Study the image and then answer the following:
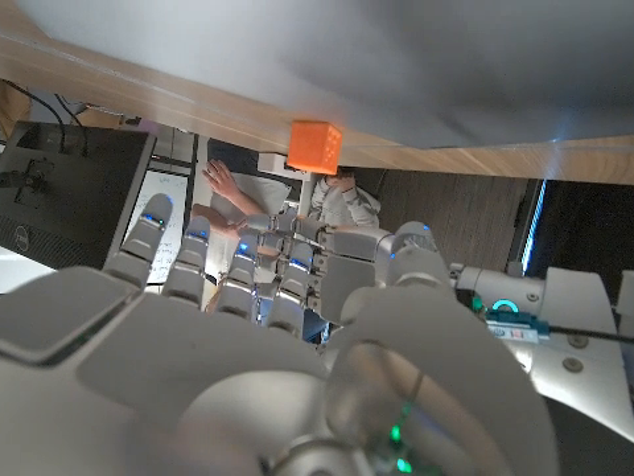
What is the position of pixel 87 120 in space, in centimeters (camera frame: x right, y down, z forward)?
(-122.0, -57.4, 145.3)

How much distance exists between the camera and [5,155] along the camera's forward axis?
0.820m

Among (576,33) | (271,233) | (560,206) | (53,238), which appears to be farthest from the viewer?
(560,206)

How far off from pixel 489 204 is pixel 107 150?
1.579m

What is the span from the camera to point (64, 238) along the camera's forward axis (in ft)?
2.235

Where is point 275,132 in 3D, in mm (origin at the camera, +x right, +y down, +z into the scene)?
(-71, -160, 483)

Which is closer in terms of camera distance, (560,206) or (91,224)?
(91,224)

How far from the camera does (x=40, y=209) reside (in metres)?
0.716

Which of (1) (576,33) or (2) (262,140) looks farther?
(2) (262,140)

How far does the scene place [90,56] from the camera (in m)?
0.262

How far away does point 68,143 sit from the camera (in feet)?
2.466

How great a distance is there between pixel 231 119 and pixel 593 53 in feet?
1.327

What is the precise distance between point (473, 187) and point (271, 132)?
135.5cm

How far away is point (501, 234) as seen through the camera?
1.484 meters

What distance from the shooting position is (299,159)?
391 mm

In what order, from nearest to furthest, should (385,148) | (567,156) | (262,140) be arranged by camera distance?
(567,156) < (385,148) < (262,140)

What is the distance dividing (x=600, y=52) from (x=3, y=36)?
1.402 ft

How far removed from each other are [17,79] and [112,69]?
10.25 inches

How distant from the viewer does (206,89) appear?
0.310 metres

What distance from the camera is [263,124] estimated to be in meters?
0.439

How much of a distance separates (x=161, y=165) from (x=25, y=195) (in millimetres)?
1290

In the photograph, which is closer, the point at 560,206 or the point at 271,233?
the point at 271,233

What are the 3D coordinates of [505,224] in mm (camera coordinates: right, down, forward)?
(872, -58, 1472)
